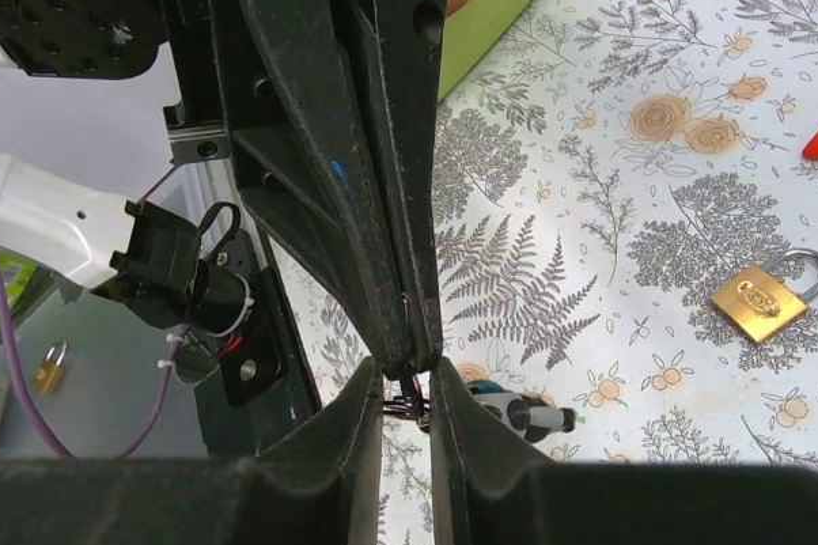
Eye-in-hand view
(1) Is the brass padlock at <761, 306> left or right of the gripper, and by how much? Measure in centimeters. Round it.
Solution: Right by 19 cm.
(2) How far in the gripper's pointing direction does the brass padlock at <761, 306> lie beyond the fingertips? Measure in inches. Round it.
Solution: 4 in.
